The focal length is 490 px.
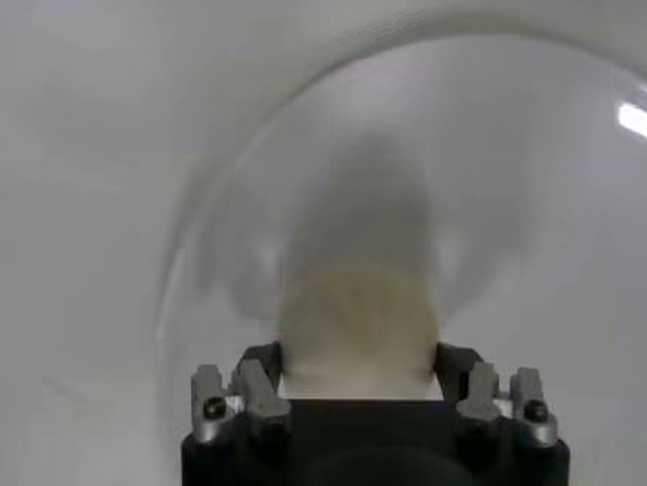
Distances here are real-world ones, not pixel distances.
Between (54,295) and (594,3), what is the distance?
31.8cm

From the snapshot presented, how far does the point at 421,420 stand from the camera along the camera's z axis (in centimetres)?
15.6

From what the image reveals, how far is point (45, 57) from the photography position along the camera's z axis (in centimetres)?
23.8

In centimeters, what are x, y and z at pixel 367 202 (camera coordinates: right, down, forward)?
(2.2, -2.0, 24.0)

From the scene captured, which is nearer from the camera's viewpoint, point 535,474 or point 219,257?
point 535,474

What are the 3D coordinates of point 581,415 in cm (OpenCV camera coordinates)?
(13.8, 9.2, 25.6)

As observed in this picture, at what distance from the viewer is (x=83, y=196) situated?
0.240m

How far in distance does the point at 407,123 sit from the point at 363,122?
0.073 feet

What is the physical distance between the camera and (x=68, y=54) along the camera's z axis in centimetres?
23.9

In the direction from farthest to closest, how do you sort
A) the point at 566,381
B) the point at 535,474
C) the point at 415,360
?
1. the point at 566,381
2. the point at 415,360
3. the point at 535,474

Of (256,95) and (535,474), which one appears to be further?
(256,95)

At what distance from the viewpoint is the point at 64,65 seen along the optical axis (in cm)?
23.9

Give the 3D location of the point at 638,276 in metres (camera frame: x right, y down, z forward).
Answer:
(0.168, 0.018, 0.253)

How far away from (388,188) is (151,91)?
12.7 cm

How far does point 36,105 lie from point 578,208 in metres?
0.278

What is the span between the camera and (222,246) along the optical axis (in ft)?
0.740

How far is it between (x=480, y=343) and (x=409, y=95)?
13.0cm

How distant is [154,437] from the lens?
24.5 centimetres

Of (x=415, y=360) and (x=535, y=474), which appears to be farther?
(x=415, y=360)

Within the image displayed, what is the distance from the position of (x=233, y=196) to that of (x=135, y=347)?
0.092 meters

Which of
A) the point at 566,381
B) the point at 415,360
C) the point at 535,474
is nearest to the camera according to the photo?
the point at 535,474

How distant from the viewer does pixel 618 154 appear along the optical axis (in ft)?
0.793

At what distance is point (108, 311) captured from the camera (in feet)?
0.795
